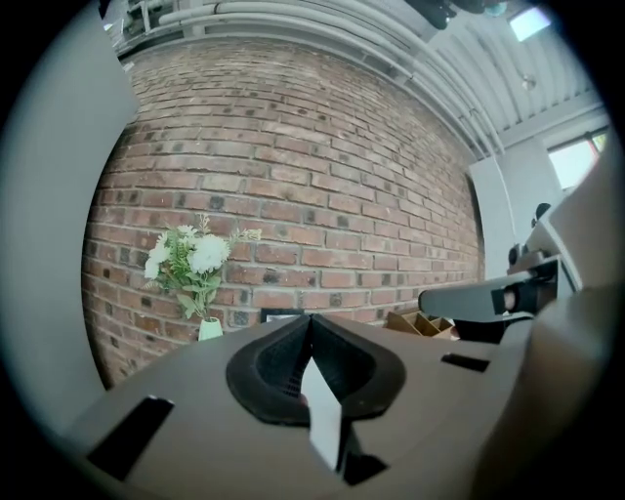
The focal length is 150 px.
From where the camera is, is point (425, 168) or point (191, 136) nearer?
point (191, 136)

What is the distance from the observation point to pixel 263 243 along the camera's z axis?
1.194 feet

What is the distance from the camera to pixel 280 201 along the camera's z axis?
0.389 m

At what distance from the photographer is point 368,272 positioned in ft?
1.466

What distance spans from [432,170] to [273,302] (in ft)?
3.336

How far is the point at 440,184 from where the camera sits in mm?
658

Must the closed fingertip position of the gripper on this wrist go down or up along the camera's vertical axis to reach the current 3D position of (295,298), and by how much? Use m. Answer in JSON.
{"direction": "down", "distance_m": 0.085}

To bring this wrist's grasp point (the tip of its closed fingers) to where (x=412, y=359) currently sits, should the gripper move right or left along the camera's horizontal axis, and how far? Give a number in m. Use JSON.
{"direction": "right", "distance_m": 0.037}

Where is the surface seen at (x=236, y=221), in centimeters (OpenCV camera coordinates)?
(-18.6, -6.4, 35.1)

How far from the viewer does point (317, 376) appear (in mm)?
278

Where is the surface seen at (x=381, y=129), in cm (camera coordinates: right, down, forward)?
(33.6, -54.8, 54.4)

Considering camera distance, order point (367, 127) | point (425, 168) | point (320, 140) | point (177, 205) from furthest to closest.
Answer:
point (425, 168)
point (367, 127)
point (320, 140)
point (177, 205)

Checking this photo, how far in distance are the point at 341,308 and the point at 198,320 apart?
39.1 centimetres

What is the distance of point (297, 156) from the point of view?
16.18 inches

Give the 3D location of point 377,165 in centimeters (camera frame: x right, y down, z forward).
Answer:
(26.4, -31.5, 50.4)

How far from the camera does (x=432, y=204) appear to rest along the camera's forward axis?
597 millimetres

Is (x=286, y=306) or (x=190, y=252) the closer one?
(x=190, y=252)

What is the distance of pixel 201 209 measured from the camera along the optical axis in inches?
12.82

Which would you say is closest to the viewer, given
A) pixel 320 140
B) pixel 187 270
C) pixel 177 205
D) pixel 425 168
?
pixel 187 270

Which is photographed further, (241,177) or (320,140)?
(320,140)

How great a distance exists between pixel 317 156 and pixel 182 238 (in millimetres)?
434

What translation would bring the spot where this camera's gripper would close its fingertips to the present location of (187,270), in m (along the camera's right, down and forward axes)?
(-0.232, -0.008, 0.112)

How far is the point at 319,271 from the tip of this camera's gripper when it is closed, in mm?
294

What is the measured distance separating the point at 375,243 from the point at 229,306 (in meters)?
0.467

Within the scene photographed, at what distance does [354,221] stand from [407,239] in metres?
0.258

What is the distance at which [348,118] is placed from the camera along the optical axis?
19.29 inches

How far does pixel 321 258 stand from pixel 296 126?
448 millimetres
